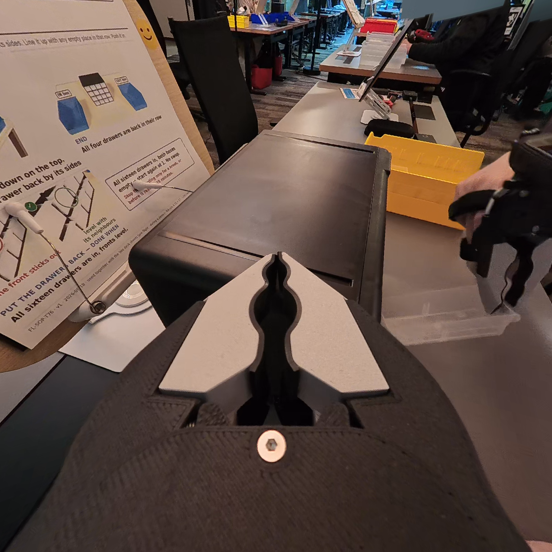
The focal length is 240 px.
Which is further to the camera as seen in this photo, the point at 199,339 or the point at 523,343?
the point at 523,343

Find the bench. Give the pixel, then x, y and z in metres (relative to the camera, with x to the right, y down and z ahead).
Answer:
(502, 410), at (0.284, 0.169, 0.299)

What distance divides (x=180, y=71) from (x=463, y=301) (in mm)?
2934

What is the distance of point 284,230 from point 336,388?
0.129 metres

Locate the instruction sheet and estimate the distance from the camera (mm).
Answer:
(68, 151), 208 mm

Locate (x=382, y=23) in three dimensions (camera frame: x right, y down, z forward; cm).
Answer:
(112.2, -264.7, 255.5)

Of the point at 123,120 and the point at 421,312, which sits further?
the point at 421,312

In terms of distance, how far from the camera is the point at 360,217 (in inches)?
7.52

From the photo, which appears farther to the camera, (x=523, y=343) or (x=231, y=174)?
(x=523, y=343)

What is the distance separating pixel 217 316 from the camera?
0.291ft

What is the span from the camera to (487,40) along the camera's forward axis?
1487 mm

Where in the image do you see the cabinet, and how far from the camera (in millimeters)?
(271, 204), 199 millimeters

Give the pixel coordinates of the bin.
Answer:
(428,179)

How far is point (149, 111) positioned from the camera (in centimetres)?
27.6

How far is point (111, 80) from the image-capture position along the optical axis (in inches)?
9.37

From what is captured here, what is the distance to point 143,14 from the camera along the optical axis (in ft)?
0.897

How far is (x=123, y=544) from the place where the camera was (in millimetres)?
39

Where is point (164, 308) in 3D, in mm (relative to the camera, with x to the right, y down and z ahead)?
(-87, 26, 191)

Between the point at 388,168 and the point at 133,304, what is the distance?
38.5cm

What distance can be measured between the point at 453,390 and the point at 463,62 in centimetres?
222.0

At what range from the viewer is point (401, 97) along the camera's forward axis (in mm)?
1444
